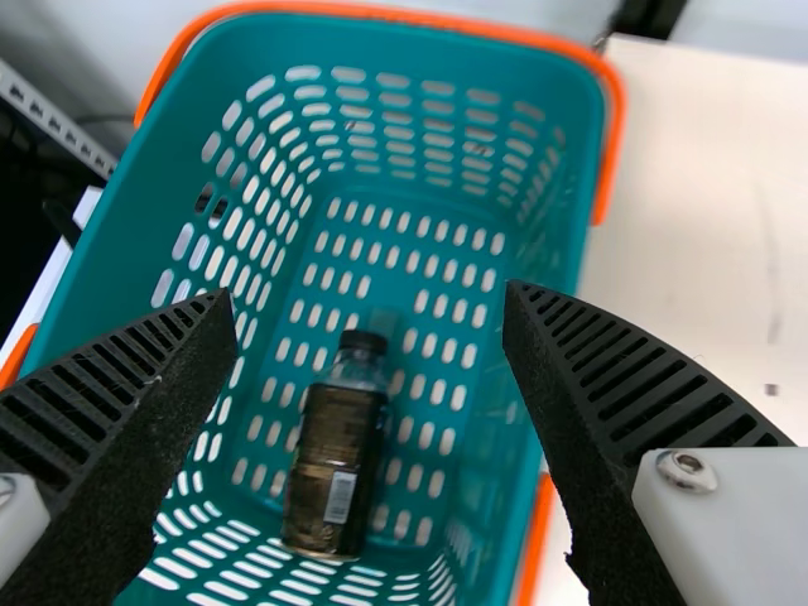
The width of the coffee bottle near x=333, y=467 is 6 cm.
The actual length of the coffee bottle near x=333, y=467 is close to 17 cm.
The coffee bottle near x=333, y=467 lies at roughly 35 cm from the camera.
